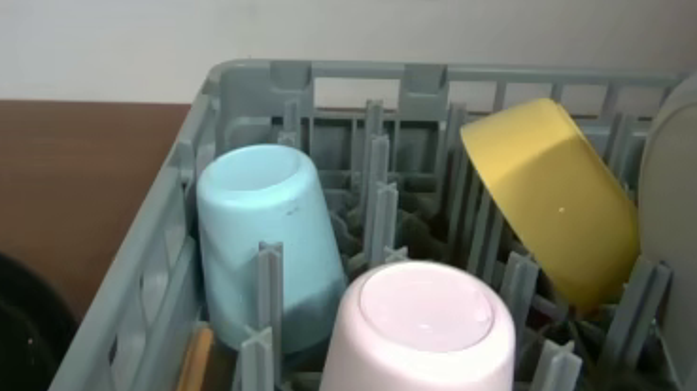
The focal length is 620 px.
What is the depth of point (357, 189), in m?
0.45
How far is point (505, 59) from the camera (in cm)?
59.1
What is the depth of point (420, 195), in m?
0.44
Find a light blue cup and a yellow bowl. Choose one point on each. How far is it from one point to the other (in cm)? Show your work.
Light blue cup: at (261, 203), depth ≈ 26.8 cm
Yellow bowl: at (558, 195), depth ≈ 27.7 cm
Offset in the image plane ≈ 13.4 cm
Depth offset = 27.7 − 26.8 = 0.9 cm
Straight-line distance = √(offset in the image plane² + depth offset²) = √(13.4² + 0.9²) = 13.4 cm
